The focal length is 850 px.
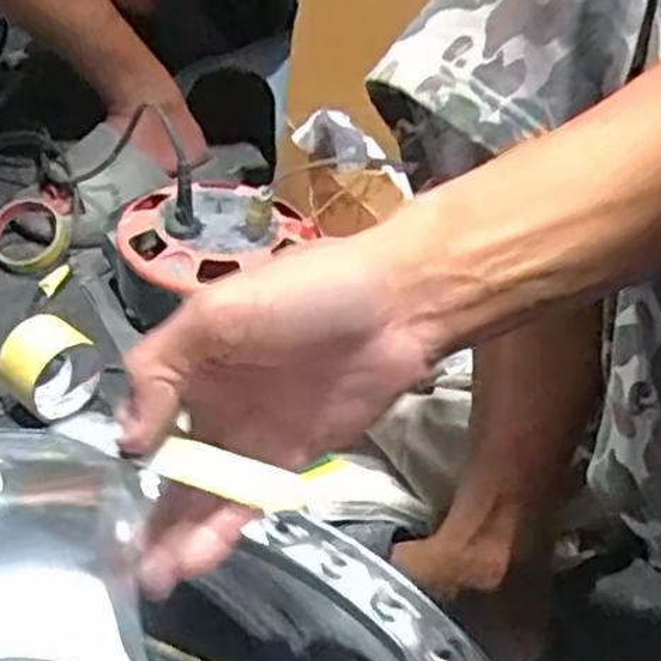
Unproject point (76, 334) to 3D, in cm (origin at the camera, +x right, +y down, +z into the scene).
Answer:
(-22.5, 0.5, 73.9)

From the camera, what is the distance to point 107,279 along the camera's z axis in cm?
95.6

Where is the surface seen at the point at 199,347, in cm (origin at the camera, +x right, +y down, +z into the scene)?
(-4.8, 0.7, 30.8)

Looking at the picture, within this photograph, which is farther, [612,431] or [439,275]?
[612,431]

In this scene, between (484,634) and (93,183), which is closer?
(484,634)

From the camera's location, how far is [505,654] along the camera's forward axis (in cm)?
58.6

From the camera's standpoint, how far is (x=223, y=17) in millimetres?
1009

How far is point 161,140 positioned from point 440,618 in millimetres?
800

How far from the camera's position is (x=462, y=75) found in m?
0.511

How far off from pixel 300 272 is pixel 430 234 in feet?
0.166

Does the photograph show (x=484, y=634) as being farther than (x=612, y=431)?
Yes

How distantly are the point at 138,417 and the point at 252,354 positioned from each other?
0.048 meters

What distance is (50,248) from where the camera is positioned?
0.945m

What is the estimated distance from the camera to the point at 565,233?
13.65 inches

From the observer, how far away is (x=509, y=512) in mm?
559

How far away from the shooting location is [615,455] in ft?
1.424

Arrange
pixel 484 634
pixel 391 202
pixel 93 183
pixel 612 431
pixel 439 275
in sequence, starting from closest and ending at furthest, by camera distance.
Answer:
pixel 439 275 < pixel 612 431 < pixel 484 634 < pixel 391 202 < pixel 93 183

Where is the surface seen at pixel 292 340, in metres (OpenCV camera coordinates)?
(-0.015, 0.005, 0.313)

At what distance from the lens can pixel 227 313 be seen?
0.993ft

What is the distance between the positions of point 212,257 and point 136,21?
0.323 metres

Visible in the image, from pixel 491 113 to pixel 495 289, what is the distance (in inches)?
7.84

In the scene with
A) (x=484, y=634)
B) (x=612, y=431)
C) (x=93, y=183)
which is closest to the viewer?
(x=612, y=431)

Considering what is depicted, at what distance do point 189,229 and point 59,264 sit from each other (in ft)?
0.566
